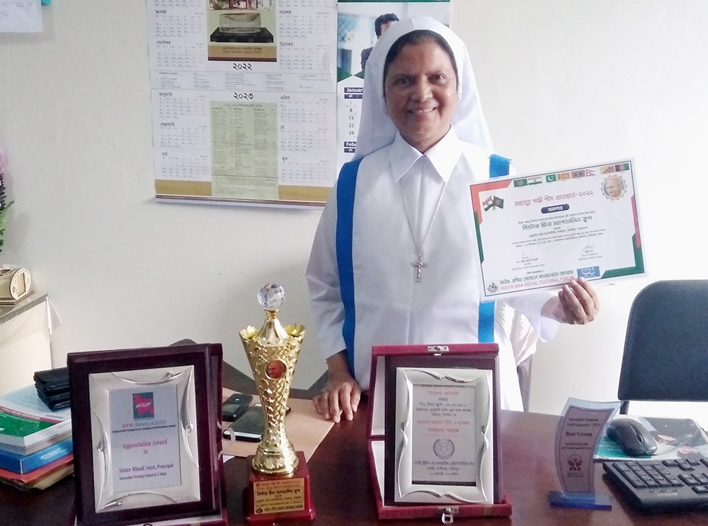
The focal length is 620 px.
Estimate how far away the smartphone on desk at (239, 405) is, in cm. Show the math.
Endpoints: (222, 420), (251, 394)
Real span ~ 8.5 cm
Span in pixels = sqrt((251 - 222)**2 + (420 - 394)**2) = 39 px
Depth = focal length * real span / span in pixels = 620 * 8.5 / 39 = 135.1 cm
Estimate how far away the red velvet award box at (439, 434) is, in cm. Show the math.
Endpoints: (441, 345), (442, 523)
Real span ~ 28.2 cm
Span in pixels = sqrt((442 - 441)**2 + (523 - 345)**2) = 178 px
Depth = focal length * real span / span in pixels = 620 * 28.2 / 178 = 98.2 cm
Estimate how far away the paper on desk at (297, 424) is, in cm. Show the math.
Endpoints: (222, 438), (323, 440)
Real span ~ 20.9 cm
Span in pixels = sqrt((323 - 222)**2 + (440 - 438)**2) = 101 px
Depth = focal length * real span / span in pixels = 620 * 20.9 / 101 = 128.3 cm
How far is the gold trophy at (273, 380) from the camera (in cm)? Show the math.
Endpoints: (266, 284), (279, 521)
Real span ~ 37.5 cm
Span in pixels = sqrt((279 - 266)**2 + (521 - 284)**2) = 237 px
Depth = focal length * real span / span in pixels = 620 * 37.5 / 237 = 98.1 cm
